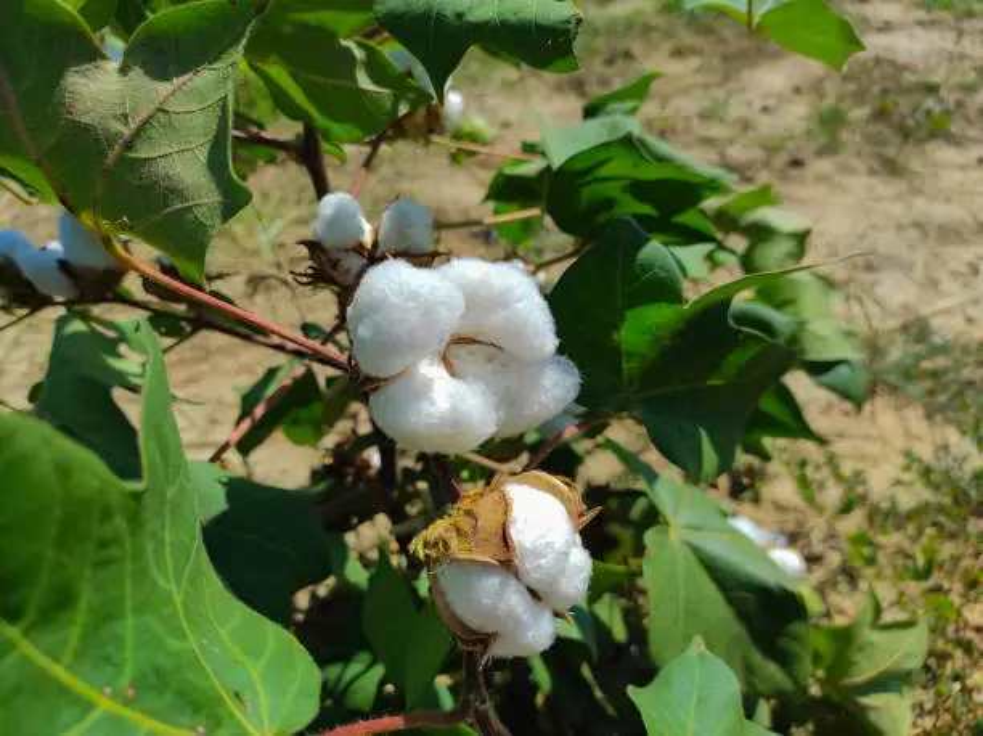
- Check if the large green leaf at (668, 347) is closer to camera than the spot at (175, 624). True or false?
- false
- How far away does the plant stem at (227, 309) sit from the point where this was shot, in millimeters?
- 458 mm
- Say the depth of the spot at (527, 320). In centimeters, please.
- 42 cm
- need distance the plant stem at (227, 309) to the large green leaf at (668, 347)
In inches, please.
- 6 in
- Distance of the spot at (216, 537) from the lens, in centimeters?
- 52 cm
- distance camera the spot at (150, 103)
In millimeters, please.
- 418 mm
